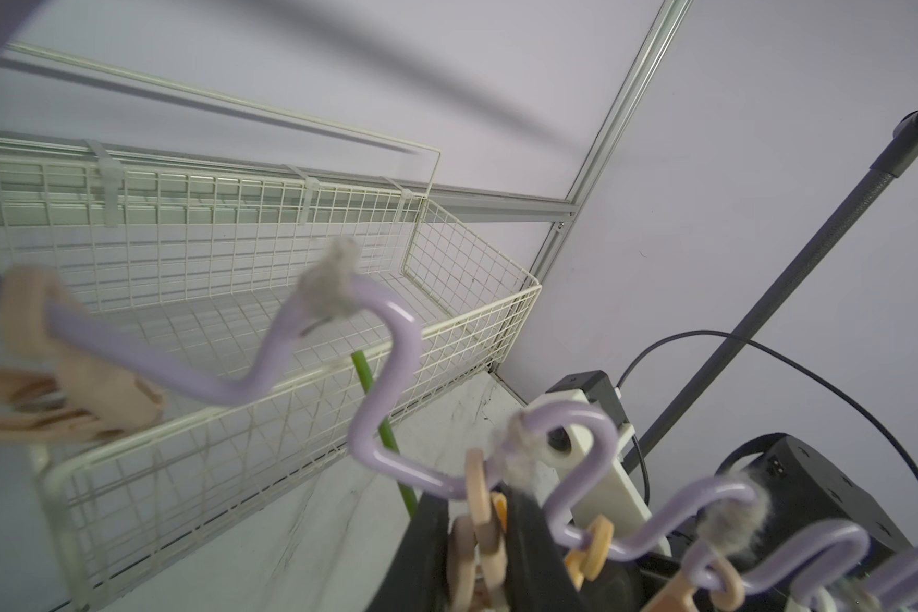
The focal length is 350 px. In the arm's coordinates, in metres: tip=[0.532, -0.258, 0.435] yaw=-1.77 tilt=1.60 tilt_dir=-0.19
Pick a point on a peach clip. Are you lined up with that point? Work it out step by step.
Peach clip: pixel (482, 532)
Going straight down, the gripper lands at: (481, 493)
Error right in the picture ≈ -0.003 m
Error up in the picture ≈ -0.016 m
Picture right, in the arm's axes = (cos(yaw), sin(yaw)) = (cos(-1.77), sin(-1.77)) = (-0.198, -0.980)
Picture up, in the arm's axes = (-sin(yaw), cos(yaw)) = (0.980, -0.198)
Move = error right × picture right + error up × picture up = -0.003 × (-0.198, -0.980) + (-0.016) × (0.980, -0.198) = (-0.015, 0.006) m
Goal = tip + move = (0.532, -0.258) + (-0.015, 0.006) = (0.517, -0.252) m
Length of the move = √((-0.015)² + 0.006²) = 0.016 m
Lined up (within 0.02 m)? 0.016 < 0.02, so yes
